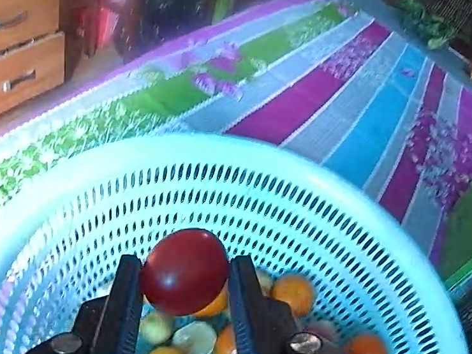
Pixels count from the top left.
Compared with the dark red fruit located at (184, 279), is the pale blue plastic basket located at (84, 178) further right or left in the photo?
left
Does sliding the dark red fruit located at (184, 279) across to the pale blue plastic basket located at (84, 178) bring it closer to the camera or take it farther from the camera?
farther
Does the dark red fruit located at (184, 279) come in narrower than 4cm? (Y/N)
Y
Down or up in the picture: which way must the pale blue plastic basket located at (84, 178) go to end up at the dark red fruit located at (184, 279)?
down
